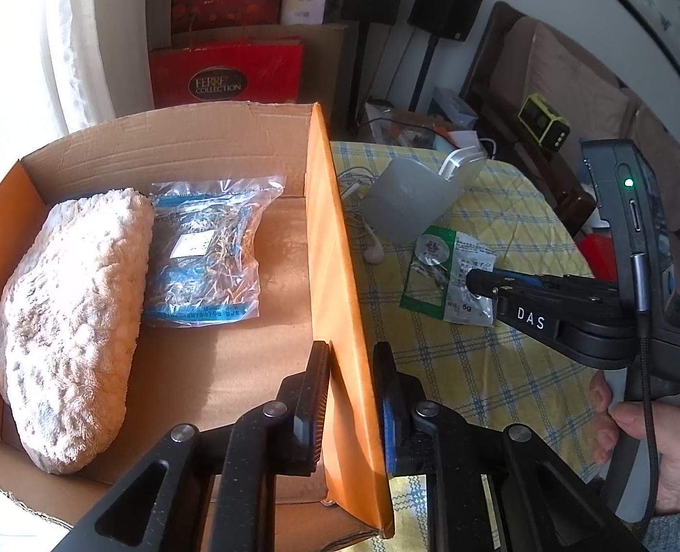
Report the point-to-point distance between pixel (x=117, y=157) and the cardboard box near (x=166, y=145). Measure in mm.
51 mm.
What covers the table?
The table is covered with a yellow cloth that has a blue and white plaid pattern.
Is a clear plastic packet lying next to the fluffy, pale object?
Yes, it is.
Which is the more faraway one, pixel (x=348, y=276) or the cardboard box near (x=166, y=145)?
The cardboard box near (x=166, y=145).
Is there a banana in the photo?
No, there is no banana in view.
